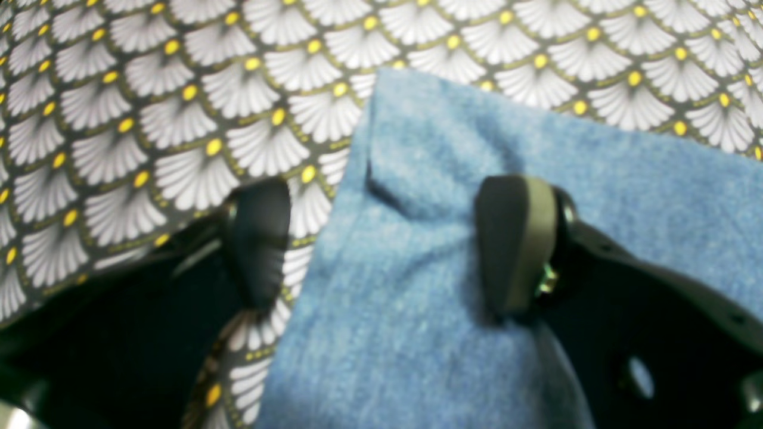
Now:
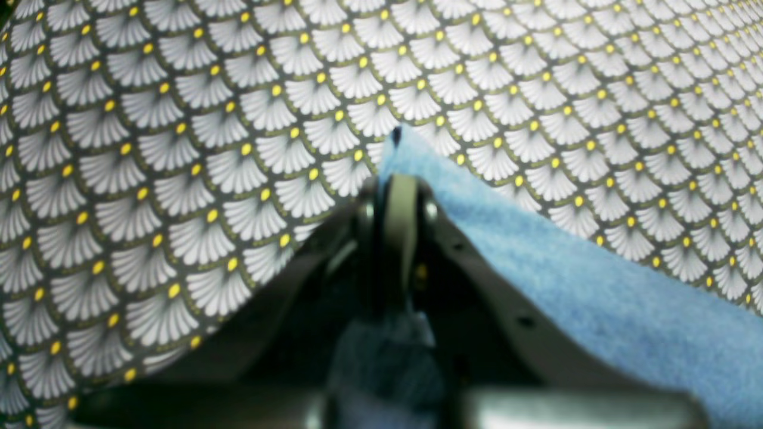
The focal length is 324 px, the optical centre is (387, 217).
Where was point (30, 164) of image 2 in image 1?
out of view
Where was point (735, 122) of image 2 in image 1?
out of view
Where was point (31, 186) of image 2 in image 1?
out of view
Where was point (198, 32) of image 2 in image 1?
[4, 256]
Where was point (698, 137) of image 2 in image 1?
out of view
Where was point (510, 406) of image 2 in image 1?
moved
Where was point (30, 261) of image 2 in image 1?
out of view
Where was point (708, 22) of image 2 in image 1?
out of view
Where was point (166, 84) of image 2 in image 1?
out of view
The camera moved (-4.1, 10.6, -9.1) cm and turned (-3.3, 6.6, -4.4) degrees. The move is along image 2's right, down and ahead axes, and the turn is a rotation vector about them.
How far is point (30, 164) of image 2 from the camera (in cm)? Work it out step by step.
In image 1: out of view, so can't triangulate
Estimated depth ≈ 16.6 cm
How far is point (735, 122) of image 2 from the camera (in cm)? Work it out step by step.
In image 1: out of view, so can't triangulate
Estimated depth ≈ 23.6 cm
